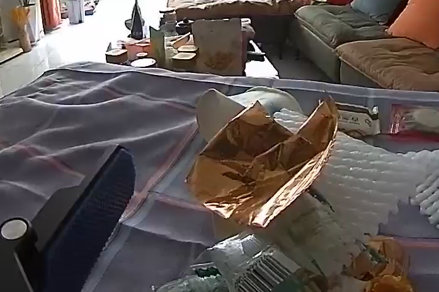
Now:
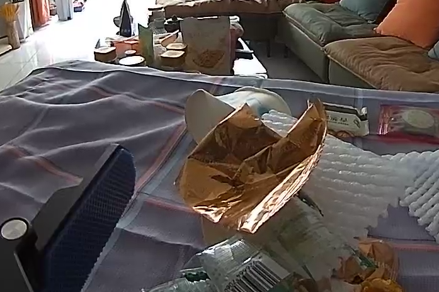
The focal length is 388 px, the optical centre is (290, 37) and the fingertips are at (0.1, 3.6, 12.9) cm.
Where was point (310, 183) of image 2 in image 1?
[321, 179]
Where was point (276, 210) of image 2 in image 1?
[286, 205]
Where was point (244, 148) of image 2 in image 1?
[256, 145]
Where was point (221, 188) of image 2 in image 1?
[232, 185]
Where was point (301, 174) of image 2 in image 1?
[312, 170]
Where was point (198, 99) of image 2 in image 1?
[210, 99]
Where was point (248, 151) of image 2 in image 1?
[259, 148]
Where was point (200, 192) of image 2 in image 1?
[211, 189]
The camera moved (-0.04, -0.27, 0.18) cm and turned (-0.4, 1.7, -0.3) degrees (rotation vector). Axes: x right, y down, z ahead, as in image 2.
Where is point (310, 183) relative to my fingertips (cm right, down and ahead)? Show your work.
Match in image 1: (321, 179)
Lens distortion: small
With the camera's turn undone = (321, 179) rotated by (0.4, -1.7, 0.3) degrees = (309, 176)
Shift in y = 176 - 183 = -7 px, too small to triangulate
Depth: about 17.6 cm
Right of the camera: about 0.9 cm
Down from the camera: about 7.0 cm
Offset = (right, down, depth) - fingertips = (0.9, 7.0, 17.6) - (0.1, 3.6, 12.9) = (0.8, 3.4, 4.7) cm
Between the fingers? no
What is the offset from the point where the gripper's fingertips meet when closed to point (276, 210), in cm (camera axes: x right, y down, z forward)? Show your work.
Match in image 1: (286, 205)
Lens distortion: too large to triangulate
Depth: about 13.2 cm
Right of the camera: about -0.5 cm
Down from the camera: about 6.3 cm
Offset = (right, down, depth) - fingertips = (-0.5, 6.3, 13.2) - (0.1, 3.6, 12.9) = (-0.6, 2.7, 0.3) cm
Between the fingers? no
